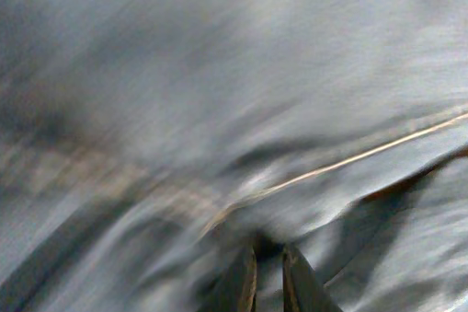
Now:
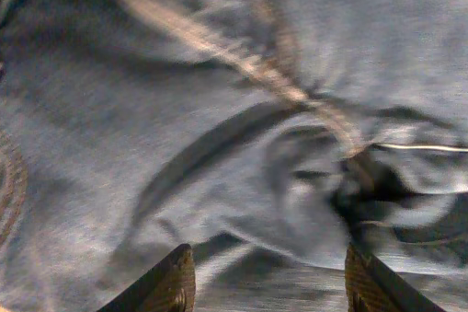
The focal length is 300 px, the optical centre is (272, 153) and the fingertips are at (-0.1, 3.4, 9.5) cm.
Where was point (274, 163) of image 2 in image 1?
[125, 270]
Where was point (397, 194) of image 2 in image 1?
[278, 247]
